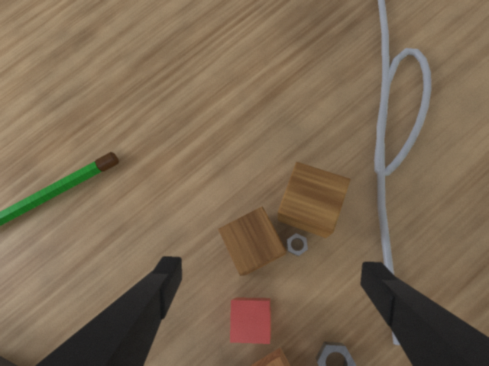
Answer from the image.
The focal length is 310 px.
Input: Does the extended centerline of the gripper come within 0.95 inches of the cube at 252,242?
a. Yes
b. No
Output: a.
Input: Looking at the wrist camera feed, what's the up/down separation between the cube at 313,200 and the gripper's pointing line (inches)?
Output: up 0.8 inches
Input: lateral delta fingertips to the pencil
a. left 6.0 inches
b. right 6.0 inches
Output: a.
